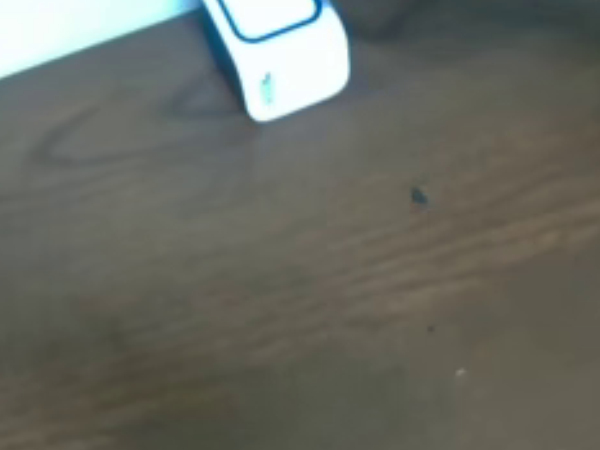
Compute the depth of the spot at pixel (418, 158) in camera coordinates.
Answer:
approx. 64.1 centimetres
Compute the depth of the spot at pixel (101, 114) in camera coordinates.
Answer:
approx. 68.0 centimetres
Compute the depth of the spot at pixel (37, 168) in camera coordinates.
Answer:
approx. 65.0 centimetres
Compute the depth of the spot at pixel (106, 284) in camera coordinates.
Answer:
approx. 58.6 centimetres
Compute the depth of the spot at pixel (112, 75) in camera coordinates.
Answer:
approx. 70.4 centimetres
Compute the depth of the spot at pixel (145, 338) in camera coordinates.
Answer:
approx. 56.0 centimetres
